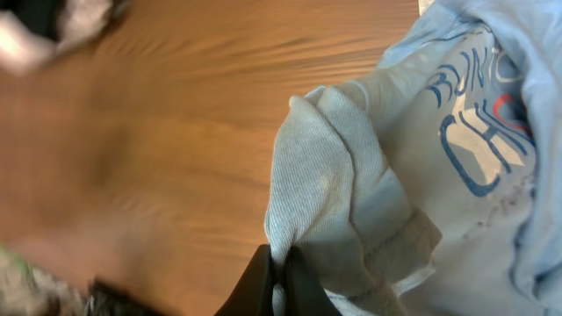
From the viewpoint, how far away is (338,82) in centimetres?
34.2

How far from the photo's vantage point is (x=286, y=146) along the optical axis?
0.10 m

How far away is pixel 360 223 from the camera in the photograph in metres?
0.11

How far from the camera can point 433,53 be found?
269 millimetres

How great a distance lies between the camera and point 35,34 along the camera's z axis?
484 millimetres

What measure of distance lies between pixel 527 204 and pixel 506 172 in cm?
3.3

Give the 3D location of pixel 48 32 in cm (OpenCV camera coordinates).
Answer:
(-38.6, -21.0, 47.4)

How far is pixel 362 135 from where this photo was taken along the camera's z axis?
10.1cm

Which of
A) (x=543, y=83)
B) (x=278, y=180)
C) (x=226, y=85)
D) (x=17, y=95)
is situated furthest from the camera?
(x=17, y=95)

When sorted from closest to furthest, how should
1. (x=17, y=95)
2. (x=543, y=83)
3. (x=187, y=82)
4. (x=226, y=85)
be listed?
(x=543, y=83) < (x=226, y=85) < (x=187, y=82) < (x=17, y=95)

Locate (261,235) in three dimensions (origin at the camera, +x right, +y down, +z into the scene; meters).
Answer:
(-0.025, 0.116, 0.419)

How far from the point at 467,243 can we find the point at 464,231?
0.037 ft

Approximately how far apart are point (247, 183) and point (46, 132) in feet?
1.72

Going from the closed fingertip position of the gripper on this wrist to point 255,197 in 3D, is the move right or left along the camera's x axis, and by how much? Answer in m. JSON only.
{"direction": "left", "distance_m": 0.034}

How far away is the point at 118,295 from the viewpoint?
0.56 meters

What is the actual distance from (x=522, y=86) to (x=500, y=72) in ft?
0.07

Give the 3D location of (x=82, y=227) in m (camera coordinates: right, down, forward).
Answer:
(-0.430, 0.156, 0.619)

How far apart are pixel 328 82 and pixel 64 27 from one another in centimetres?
44.4

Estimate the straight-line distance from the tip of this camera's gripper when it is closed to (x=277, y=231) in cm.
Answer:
1.4

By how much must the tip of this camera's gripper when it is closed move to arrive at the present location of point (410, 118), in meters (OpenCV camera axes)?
(0.121, -0.070, 0.166)

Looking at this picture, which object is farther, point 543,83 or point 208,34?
point 208,34

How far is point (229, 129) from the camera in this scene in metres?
0.42

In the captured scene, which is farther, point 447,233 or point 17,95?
point 17,95

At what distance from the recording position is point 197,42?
422mm

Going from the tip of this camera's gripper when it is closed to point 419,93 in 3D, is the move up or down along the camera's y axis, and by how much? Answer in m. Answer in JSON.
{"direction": "up", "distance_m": 0.093}

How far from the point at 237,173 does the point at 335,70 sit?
0.20 meters
